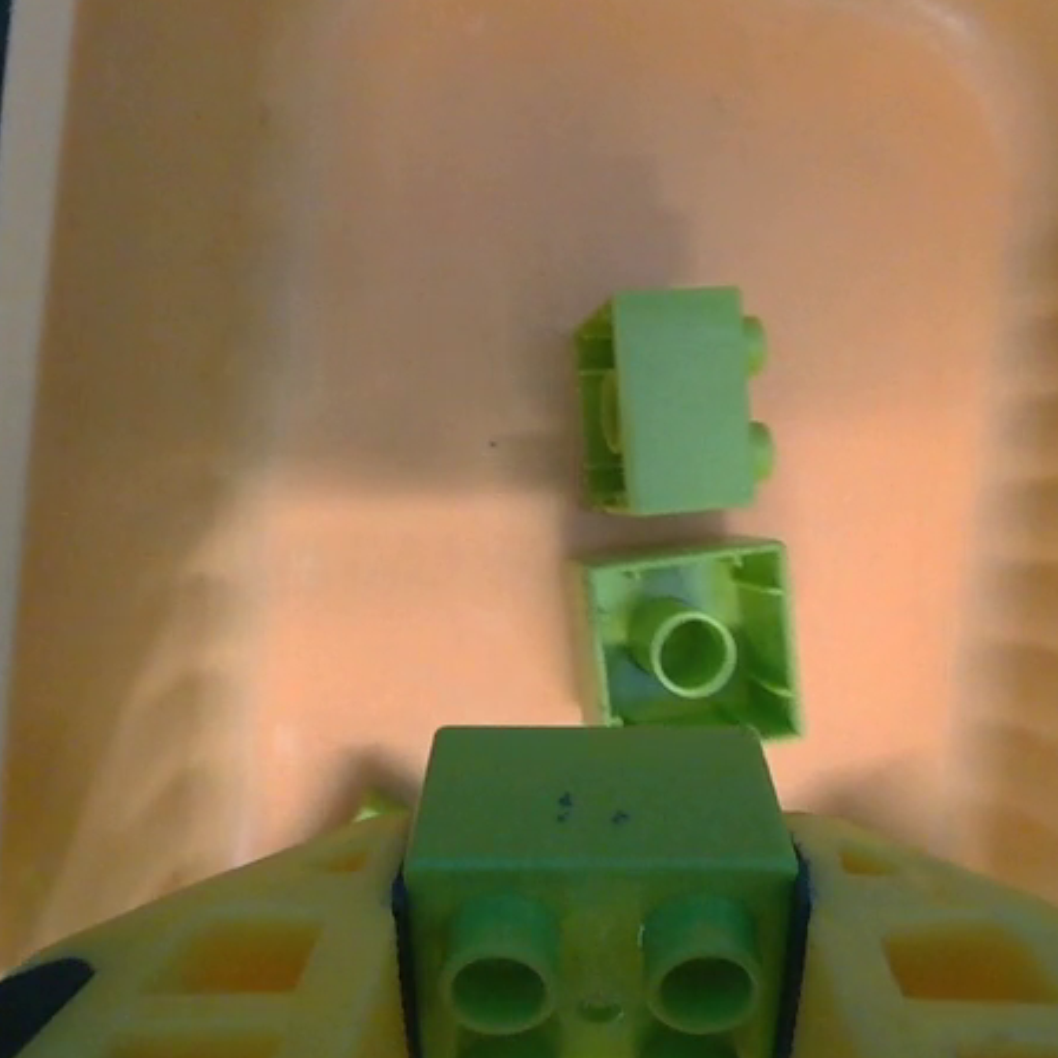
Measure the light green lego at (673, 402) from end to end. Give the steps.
True size ≈ 3.1 cm
Edges: (666, 291), (680, 510)
Size in pixels = sqrt((680 - 666)^2 + (510 - 291)^2) = 219 px
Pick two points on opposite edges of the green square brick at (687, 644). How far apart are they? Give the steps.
True size ≈ 3.2 cm
Edges: (582, 654), (789, 636)
Size in pixels = sqrt((789 - 582)^2 + (654 - 636)^2) = 208 px
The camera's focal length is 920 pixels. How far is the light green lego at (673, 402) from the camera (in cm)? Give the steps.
Depth = focal length * true size / size in pixels = 920 * 3.1 / 219 = 13.0 cm
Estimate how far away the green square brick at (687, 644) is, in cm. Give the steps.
Depth = focal length * true size / size in pixels = 920 * 3.2 / 208 = 14.2 cm
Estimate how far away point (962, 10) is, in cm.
16.2
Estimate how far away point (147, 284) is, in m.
0.11
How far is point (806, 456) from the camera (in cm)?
16.8
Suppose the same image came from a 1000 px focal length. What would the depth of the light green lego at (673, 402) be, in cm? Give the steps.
Depth = focal length * true size / size in pixels = 1000 * 3.1 / 219 = 14.2 cm
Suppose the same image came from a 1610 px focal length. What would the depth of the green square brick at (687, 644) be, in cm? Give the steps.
Depth = focal length * true size / size in pixels = 1610 * 3.2 / 208 = 24.8 cm
